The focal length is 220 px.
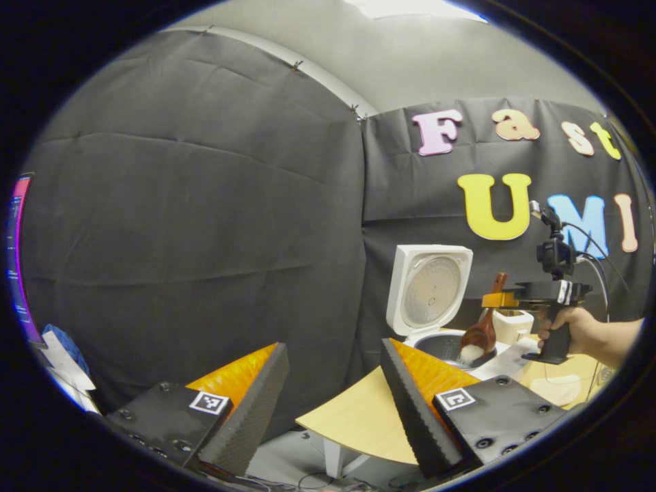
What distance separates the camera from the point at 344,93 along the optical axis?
80.14 inches

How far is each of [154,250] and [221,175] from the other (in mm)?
299

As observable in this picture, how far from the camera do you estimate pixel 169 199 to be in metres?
0.427

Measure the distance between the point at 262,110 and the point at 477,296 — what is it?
1.237 m

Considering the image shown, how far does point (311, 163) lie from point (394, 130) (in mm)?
669

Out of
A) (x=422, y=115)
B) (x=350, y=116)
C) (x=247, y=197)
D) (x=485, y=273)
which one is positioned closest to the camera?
(x=247, y=197)

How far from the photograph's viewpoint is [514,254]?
0.672m

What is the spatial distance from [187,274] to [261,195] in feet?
1.198

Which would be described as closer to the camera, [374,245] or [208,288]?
[208,288]

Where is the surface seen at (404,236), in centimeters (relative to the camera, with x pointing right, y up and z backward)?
(38.2, 5.7, -103.4)

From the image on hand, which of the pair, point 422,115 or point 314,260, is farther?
point 422,115

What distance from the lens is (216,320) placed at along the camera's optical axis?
540mm

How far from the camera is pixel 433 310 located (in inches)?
21.37

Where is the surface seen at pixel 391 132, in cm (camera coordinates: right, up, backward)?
(38.9, 79.9, -113.3)

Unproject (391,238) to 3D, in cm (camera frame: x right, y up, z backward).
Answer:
(32.6, 4.6, -107.7)

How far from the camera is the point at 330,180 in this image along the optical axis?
986 mm

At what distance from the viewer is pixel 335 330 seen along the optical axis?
38.58 inches

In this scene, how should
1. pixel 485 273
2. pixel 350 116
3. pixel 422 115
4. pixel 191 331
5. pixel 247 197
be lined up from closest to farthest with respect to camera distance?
pixel 191 331
pixel 247 197
pixel 485 273
pixel 422 115
pixel 350 116

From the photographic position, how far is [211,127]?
49.0 cm

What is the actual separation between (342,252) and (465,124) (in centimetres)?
104.4

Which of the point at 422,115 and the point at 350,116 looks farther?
the point at 350,116

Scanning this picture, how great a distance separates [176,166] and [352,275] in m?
0.936

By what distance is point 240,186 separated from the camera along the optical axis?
605 mm
